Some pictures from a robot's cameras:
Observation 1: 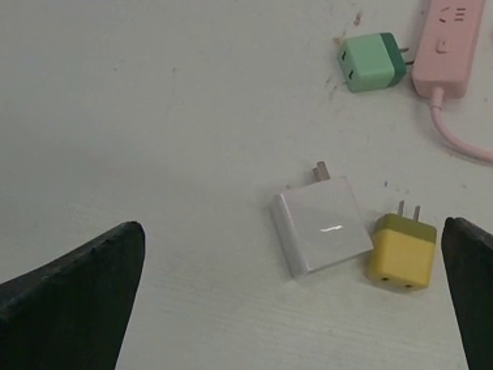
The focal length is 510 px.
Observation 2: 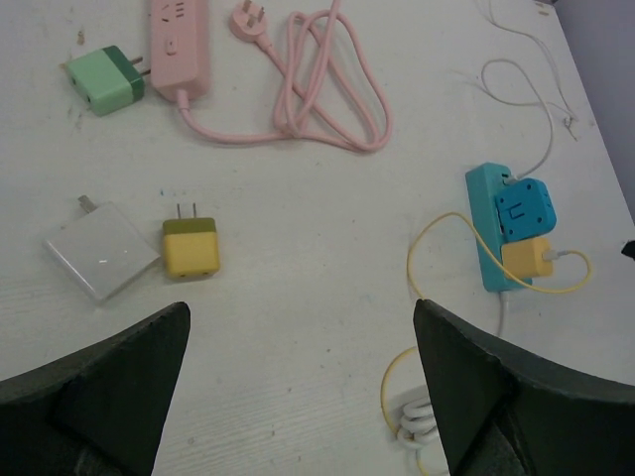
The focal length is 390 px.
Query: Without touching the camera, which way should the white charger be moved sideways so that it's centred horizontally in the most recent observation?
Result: Right.
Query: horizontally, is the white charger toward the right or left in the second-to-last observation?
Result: Right.
